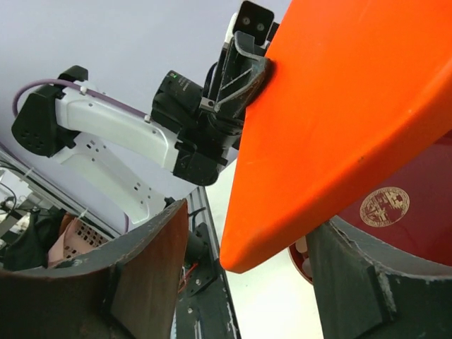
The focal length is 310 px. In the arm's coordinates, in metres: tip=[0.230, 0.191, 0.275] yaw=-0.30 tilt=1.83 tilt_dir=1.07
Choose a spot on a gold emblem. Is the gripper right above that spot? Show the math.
Gold emblem: pixel (383, 207)
Going straight down, the gripper lands: below the picture
Error right in the picture ≈ 0.046 m
Error up in the picture ≈ 0.217 m
Picture right, in the arm's axes = (cos(yaw), sin(yaw)) = (cos(-0.30), sin(-0.30)) = (0.955, -0.296)
Picture up, in the arm's axes = (-sin(yaw), cos(yaw)) = (0.296, 0.955)
Move = error right × picture right + error up × picture up = 0.046 × (0.955, -0.296) + 0.217 × (0.296, 0.955) = (0.108, 0.194) m
New position = tip + move = (0.230, 0.191) + (0.108, 0.194) = (0.338, 0.385) m
Distance to move = √(0.108² + 0.194²) = 0.222 m
Lined up (within 0.02 m)? 0.222 ≥ 0.02, so no
